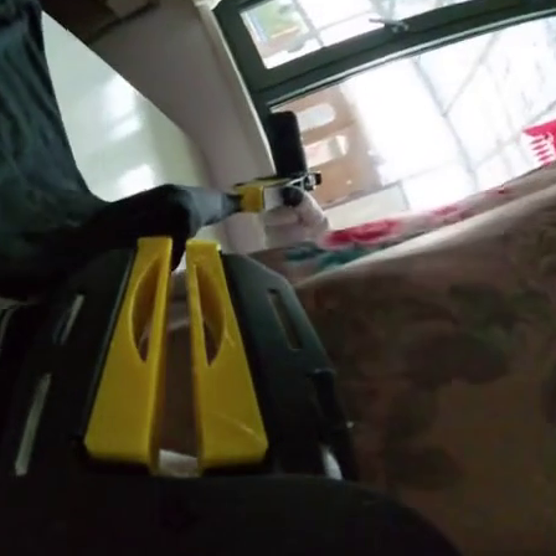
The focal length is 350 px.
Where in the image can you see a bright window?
(410, 56)

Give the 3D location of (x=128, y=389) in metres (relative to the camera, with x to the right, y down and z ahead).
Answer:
(-0.031, 0.025, 0.069)

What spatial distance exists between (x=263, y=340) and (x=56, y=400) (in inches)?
1.99

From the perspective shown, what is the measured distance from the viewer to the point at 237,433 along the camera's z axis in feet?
0.221

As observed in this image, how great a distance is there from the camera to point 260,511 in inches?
1.99

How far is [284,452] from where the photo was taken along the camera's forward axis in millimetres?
66

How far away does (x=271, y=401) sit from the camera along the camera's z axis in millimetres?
75

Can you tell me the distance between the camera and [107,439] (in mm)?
59

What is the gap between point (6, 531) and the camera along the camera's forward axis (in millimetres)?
36

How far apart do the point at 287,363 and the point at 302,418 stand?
0.015 metres

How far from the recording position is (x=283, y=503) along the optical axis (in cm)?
5.2

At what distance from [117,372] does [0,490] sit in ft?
0.118

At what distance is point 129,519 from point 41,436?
0.027 m

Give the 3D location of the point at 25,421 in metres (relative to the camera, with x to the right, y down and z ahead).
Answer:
(-0.050, 0.032, 0.056)

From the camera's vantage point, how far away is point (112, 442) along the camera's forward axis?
0.059m
